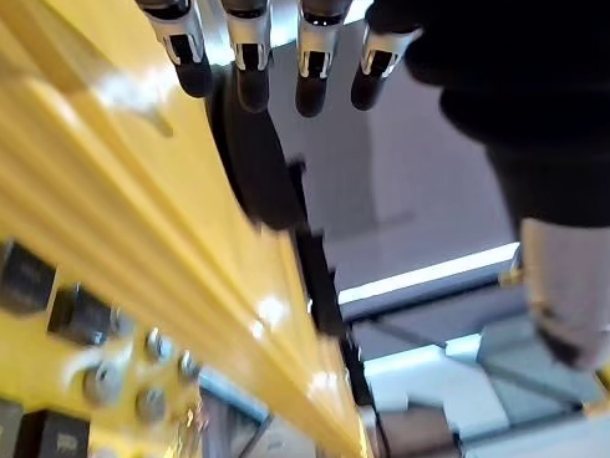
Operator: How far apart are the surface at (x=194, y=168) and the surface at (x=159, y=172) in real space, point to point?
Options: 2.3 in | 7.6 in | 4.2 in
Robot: 2.3 in
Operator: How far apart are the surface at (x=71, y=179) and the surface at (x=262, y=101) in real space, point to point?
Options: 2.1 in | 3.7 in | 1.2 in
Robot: 3.7 in
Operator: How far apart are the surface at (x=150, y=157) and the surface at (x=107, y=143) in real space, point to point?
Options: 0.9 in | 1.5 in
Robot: 0.9 in
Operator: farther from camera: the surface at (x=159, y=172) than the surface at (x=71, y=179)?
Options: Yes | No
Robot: Yes
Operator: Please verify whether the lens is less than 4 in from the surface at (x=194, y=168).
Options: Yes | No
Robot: No
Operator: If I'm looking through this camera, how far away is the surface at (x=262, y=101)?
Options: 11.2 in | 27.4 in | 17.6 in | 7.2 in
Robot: 7.2 in
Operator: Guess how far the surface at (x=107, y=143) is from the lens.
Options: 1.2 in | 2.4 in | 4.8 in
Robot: 4.8 in
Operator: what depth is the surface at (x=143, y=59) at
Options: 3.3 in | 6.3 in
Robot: 6.3 in
